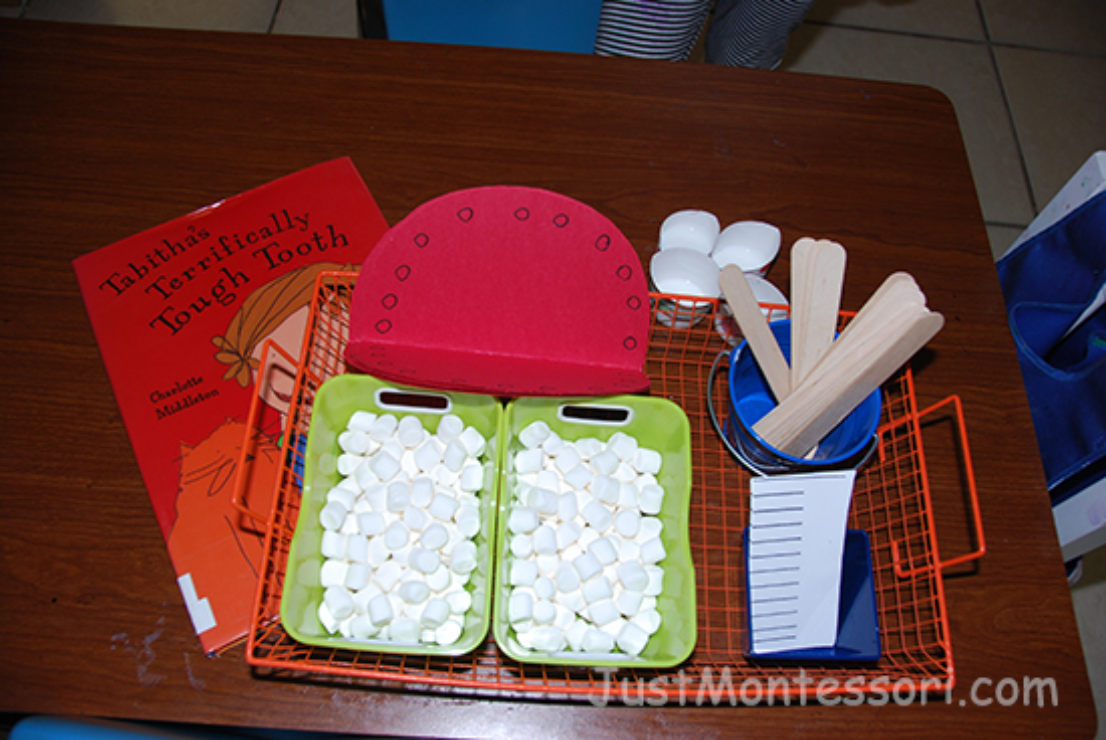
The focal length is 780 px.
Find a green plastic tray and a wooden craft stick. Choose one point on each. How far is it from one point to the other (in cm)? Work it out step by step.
Green plastic tray: at (326, 477), depth ~ 45.8 cm
Wooden craft stick: at (847, 381), depth ~ 43.3 cm
Gap across the image ~ 30.2 cm
Depth gap = 45.8 - 43.3 = 2.5 cm
Distance = sqrt(gap across the image**2 + depth gap**2) = sqrt(30.2**2 + 2.5**2) = 30.3 cm
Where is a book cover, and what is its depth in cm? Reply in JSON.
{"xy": [214, 360], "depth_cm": 52.3}
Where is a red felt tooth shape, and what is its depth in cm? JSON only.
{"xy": [503, 300], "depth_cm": 42.2}
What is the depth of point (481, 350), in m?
0.422
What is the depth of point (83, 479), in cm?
48.1
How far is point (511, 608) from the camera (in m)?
0.419
